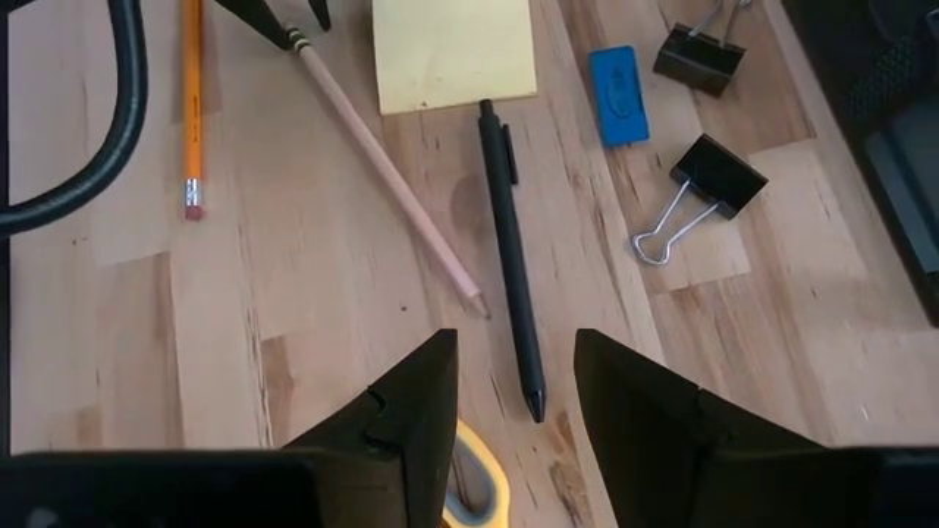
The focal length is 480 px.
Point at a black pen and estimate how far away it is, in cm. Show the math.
Location: (511, 251)
Edge pixels: (489, 100), (542, 422)
Span in the image = sqrt((542 - 489)**2 + (422 - 100)**2) = 326 px
Real span ~ 14.5 cm
Depth = focal length * real span / span in the image = 480 * 14.5 / 326 = 21.3 cm
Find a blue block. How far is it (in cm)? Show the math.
Location: (619, 96)
Edge pixels: (595, 100), (641, 91)
Span in the image = sqrt((641 - 595)**2 + (100 - 91)**2) = 47 px
Real span ~ 2.1 cm
Depth = focal length * real span / span in the image = 480 * 2.1 / 47 = 21.4 cm
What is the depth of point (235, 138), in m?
0.246
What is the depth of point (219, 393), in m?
0.221
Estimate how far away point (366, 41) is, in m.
0.246
